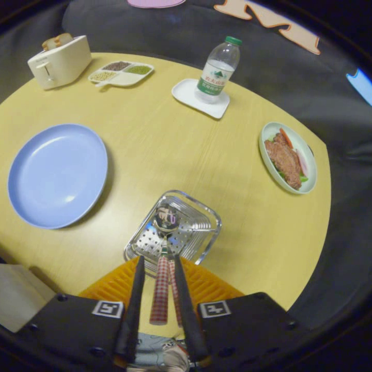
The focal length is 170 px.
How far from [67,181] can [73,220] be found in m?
0.086

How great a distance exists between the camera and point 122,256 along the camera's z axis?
0.778 ft

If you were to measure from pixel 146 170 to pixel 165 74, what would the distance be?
36.3cm

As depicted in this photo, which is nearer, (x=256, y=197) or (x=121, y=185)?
(x=121, y=185)

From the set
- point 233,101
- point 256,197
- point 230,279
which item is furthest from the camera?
point 233,101

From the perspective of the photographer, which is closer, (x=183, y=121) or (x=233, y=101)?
(x=183, y=121)

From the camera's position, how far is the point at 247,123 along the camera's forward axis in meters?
0.389

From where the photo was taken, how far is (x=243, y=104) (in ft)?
1.359

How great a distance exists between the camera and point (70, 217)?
0.217m

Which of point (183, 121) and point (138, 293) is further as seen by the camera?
point (183, 121)

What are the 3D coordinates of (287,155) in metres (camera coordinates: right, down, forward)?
(0.235, -0.082, 0.332)

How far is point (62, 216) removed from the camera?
0.218 m

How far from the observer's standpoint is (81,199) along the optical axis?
0.237 metres

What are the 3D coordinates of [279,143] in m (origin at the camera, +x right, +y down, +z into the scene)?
(0.222, -0.116, 0.347)

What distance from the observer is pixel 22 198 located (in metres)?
0.200

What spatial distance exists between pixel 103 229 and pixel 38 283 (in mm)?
196

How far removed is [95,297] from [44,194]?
264mm

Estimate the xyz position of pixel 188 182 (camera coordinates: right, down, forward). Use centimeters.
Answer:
(0.4, -0.7, 30.4)

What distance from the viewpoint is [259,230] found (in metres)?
0.306

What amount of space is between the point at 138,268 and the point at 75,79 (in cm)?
56.9

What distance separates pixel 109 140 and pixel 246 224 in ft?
1.060

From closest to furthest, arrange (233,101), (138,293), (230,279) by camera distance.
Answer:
1. (138,293)
2. (230,279)
3. (233,101)

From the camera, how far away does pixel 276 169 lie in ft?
1.120
